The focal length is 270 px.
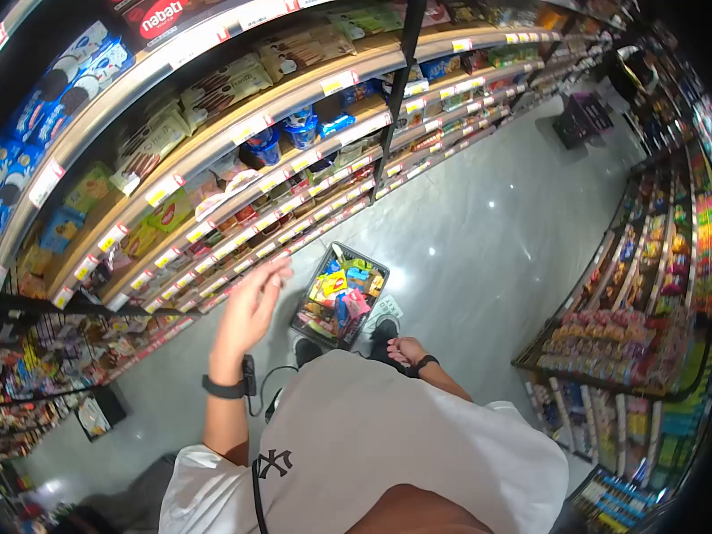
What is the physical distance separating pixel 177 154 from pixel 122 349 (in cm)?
155.7

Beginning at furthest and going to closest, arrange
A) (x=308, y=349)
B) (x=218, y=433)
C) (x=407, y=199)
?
(x=407, y=199) > (x=308, y=349) > (x=218, y=433)

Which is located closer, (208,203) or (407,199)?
(208,203)

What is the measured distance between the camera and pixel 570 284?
1.53m

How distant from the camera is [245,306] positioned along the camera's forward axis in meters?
0.35

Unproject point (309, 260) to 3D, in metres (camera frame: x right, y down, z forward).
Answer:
(-0.270, -0.036, 1.571)

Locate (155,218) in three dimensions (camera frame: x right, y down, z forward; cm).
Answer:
(-57.4, -14.2, 62.2)

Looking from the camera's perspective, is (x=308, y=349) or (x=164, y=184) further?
(x=308, y=349)

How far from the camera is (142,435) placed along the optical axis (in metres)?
1.30

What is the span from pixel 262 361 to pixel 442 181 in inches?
62.79

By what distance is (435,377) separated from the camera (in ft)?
1.91

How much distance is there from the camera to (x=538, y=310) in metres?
1.63

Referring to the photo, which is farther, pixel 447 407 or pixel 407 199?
pixel 407 199

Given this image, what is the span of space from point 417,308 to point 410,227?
492mm

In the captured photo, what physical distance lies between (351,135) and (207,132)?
1.482 ft

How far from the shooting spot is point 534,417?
1432 millimetres

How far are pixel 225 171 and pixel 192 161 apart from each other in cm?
19.2

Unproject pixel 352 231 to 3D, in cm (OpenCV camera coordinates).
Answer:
(-2.1, -20.7, 161.0)

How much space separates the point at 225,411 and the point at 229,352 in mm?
97

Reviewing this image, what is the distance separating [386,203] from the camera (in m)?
1.65

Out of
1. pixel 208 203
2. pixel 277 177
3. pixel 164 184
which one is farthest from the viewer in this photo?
pixel 277 177

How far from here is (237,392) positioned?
34.2 centimetres

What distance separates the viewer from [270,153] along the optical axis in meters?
0.66
